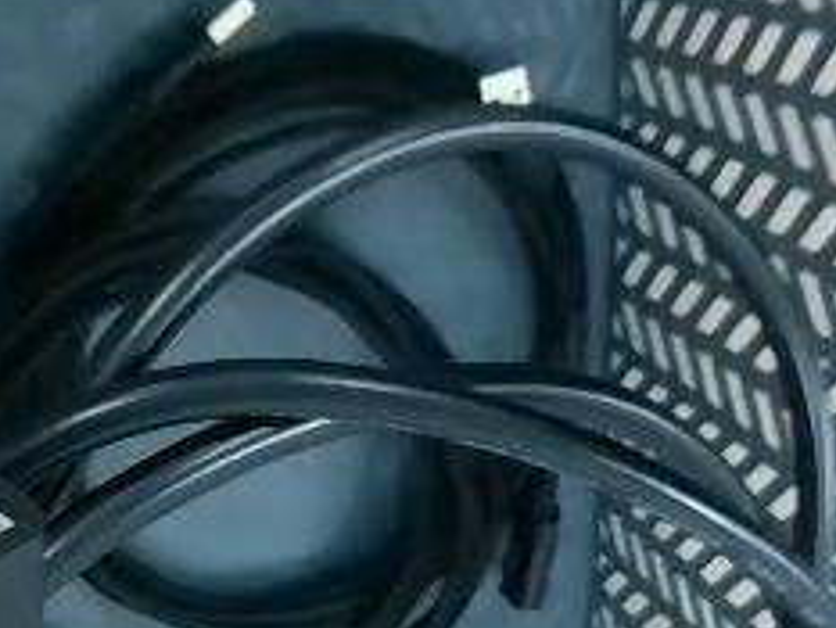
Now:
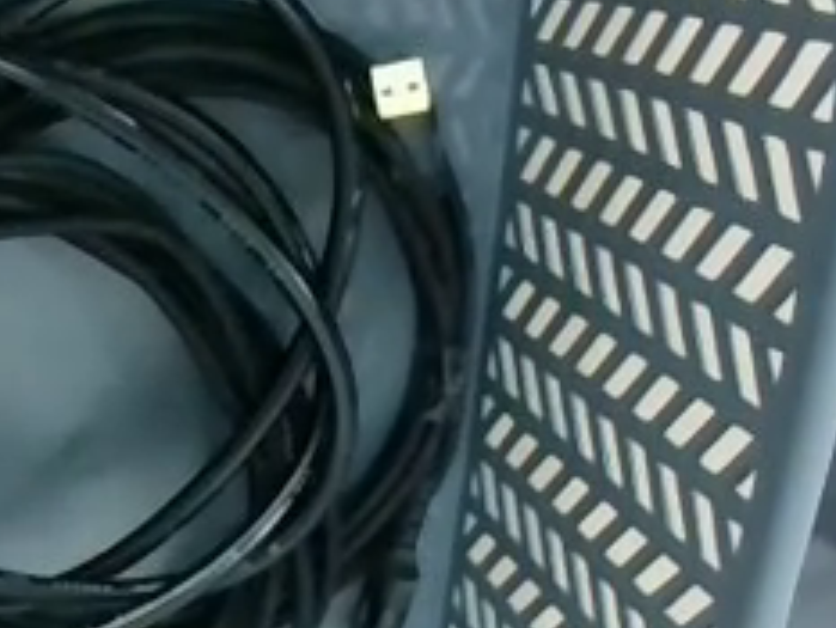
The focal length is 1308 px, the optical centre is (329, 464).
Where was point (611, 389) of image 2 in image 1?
[732, 345]
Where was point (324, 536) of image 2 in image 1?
[482, 495]
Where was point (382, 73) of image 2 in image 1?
[490, 83]
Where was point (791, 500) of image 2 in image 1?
out of view
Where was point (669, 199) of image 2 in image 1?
[769, 181]
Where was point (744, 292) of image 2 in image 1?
out of view
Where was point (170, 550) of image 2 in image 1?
[353, 521]
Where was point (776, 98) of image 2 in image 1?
out of view
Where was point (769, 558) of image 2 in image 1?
out of view
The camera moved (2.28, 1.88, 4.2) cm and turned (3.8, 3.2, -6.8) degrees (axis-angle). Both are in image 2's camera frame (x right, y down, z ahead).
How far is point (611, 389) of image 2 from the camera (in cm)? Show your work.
Match in image 1: (732, 345)
Lens distortion: too large to triangulate
Depth ≈ 27.8 cm
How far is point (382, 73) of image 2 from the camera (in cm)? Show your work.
Match in image 1: (490, 83)
Lens distortion: too large to triangulate
Depth ≈ 28.4 cm
